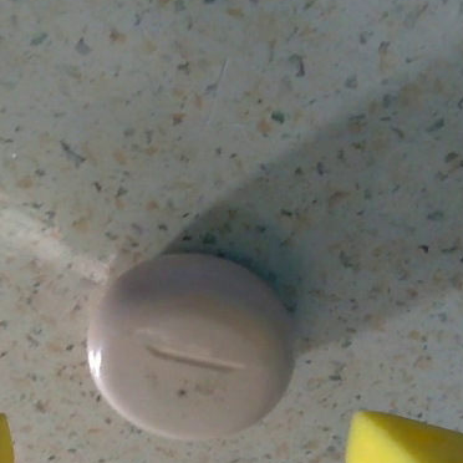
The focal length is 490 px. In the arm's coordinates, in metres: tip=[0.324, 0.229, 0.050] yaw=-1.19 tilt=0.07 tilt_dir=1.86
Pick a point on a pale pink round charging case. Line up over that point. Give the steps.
Pale pink round charging case: pixel (189, 346)
Spot straight below the gripper: (183, 375)
Error right in the image ≈ 0.001 m
Error up in the image ≈ 0.007 m
Image right, in the arm's axes = (cos(yaw), sin(yaw)) = (cos(-1.19), sin(-1.19)) = (0.372, -0.928)
Image up, in the arm's axes = (-sin(yaw), cos(yaw)) = (0.928, 0.372)
Move = error right * image right + error up * image up = 0.001 * (0.372, -0.928) + 0.007 * (0.928, 0.372) = (0.007, 0.002) m
New position = tip + move = (0.324, 0.229) + (0.007, 0.002) = (0.331, 0.231) m
Distance to move = sqrt(0.007^2 + 0.002^2) = 0.007 m
Lined up already (within 0.02 m)? 0.007 < 0.02, so yes
